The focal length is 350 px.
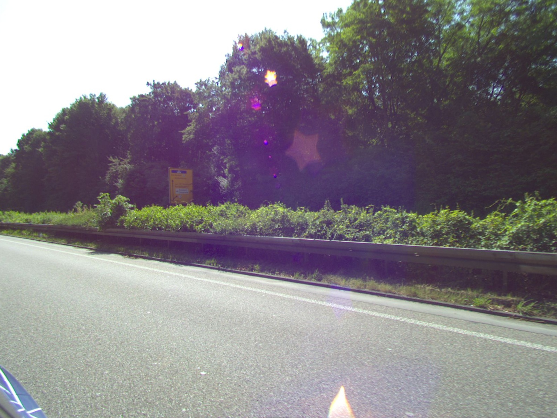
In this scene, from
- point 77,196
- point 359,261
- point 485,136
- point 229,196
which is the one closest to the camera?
point 359,261

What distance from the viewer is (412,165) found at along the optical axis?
78.2 feet

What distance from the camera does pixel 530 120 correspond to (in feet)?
69.6

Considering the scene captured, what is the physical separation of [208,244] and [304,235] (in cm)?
329

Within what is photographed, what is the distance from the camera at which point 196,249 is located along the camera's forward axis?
11.2m

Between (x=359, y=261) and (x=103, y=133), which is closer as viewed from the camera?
(x=359, y=261)

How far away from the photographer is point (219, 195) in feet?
126

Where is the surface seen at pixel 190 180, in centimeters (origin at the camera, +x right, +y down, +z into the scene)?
(-1036, -320, 4117)

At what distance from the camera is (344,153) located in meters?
32.2

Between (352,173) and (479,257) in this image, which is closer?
(479,257)

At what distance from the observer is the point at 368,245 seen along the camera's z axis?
6.65m

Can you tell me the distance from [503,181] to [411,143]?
826cm

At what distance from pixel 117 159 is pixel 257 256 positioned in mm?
62066

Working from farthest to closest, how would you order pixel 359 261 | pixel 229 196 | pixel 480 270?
pixel 229 196
pixel 359 261
pixel 480 270

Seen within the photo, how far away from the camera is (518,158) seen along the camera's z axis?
62.7 ft

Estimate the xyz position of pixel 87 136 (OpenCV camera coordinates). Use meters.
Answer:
(-33.12, -12.17, 60.58)

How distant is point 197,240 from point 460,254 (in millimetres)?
7144

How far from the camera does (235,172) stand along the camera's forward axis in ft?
141

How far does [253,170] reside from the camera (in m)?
37.2

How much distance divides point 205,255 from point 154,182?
3769 centimetres

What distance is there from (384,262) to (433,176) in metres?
17.6

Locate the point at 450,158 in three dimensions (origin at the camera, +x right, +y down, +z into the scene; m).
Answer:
(11.41, -3.24, 22.94)

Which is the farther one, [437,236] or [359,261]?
[359,261]
